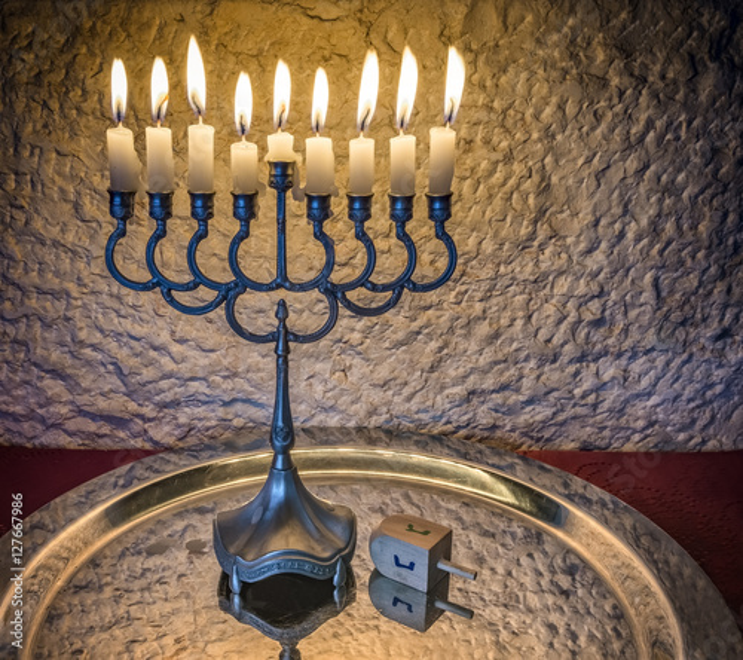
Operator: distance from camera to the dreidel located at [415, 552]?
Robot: I'd say 48.0 centimetres.
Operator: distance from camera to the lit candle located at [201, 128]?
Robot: I'd say 46.1 centimetres.
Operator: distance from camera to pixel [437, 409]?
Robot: I'd say 61.4 centimetres.
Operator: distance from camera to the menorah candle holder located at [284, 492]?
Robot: I'd say 49.0 centimetres.
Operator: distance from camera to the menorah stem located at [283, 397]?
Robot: I'd say 48.8 centimetres.
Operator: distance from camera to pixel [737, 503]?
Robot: I'd say 56.9 centimetres.
